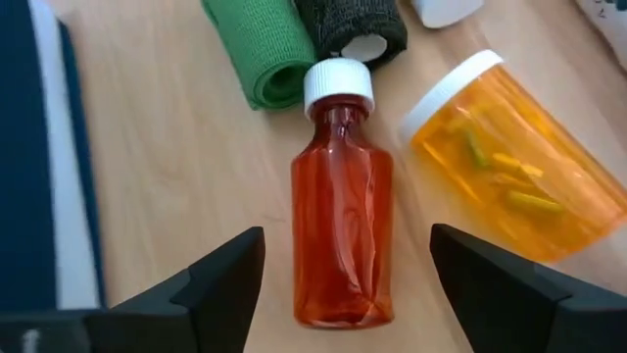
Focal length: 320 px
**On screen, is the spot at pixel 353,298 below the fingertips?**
yes

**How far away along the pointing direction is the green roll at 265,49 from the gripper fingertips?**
3.8 cm

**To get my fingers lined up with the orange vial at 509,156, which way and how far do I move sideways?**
5.2 cm to the right

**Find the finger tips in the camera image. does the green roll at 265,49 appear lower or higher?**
higher

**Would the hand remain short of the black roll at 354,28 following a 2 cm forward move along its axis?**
yes

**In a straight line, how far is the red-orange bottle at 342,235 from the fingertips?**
0.5 cm

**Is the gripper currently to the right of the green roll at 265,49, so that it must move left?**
yes

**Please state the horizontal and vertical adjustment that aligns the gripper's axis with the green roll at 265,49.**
3.0 cm to the left, 6.1 cm up

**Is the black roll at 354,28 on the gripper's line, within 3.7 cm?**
no

